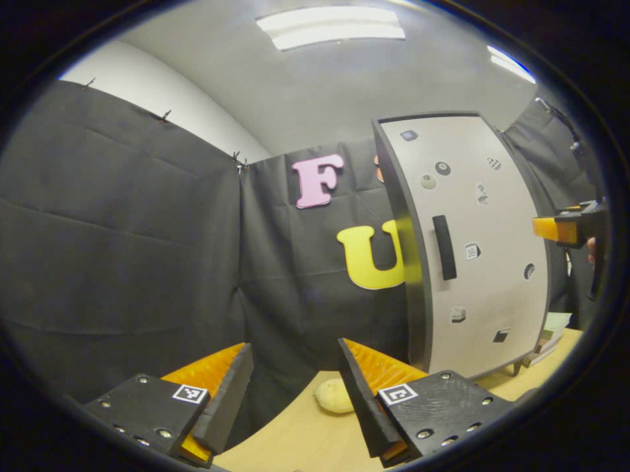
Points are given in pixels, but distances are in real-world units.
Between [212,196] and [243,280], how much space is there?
1.694 ft

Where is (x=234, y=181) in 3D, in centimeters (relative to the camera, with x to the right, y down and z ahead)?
(-49.0, -38.3, 118.8)

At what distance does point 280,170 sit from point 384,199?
2.035 ft

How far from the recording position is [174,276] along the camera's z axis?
2.139 feet

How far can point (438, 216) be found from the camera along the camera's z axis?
42.1cm

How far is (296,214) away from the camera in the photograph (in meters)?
1.04

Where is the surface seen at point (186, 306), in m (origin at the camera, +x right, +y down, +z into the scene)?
(-0.491, 0.312, 0.657)

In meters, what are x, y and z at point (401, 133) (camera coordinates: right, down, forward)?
(0.255, -0.331, 0.501)

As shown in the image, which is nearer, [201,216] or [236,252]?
[201,216]

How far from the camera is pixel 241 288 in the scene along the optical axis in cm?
96.7

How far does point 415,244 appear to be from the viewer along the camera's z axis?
0.47 m

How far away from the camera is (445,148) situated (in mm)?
442

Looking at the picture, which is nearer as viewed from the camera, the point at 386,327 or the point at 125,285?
the point at 125,285

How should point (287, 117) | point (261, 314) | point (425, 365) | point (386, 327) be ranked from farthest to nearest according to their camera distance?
point (287, 117) → point (261, 314) → point (386, 327) → point (425, 365)

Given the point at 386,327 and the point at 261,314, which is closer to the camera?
the point at 386,327

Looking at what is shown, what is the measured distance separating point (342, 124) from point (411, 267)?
235.6 cm

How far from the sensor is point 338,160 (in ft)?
3.57

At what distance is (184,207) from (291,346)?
882 mm

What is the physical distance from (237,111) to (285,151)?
3.381 ft

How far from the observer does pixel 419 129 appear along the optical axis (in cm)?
48.5

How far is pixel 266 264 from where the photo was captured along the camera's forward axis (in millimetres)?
981

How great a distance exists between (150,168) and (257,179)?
2.109ft

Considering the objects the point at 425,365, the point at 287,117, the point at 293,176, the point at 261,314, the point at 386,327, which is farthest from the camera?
the point at 287,117
